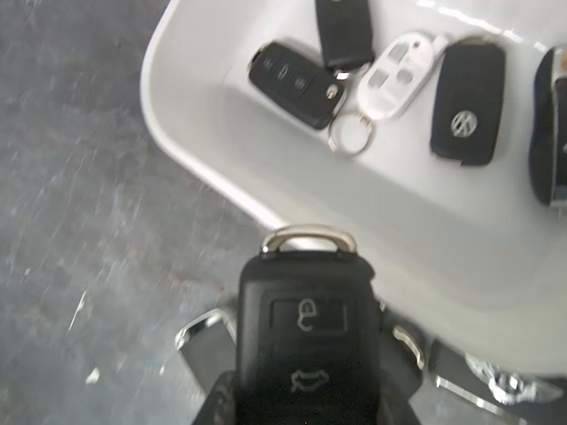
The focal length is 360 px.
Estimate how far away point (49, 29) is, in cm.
33.1
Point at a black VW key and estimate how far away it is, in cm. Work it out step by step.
Pixel: (310, 307)
Endpoints: (236, 360), (378, 360)
Size in pixels = 378 - 236 = 142 px
Physical size ≈ 3.1 cm
Depth = focal length * physical size / size in pixels = 360 * 3.1 / 142 = 7.9 cm
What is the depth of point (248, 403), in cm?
7.7
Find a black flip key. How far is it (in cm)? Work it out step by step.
Pixel: (471, 84)
Endpoints: (459, 161), (479, 39)
Size in pixels = sqrt((479 - 459)^2 + (161 - 39)^2) = 124 px
Physical size ≈ 6.4 cm
Depth = focal length * physical size / size in pixels = 360 * 6.4 / 124 = 18.6 cm
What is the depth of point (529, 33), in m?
0.200
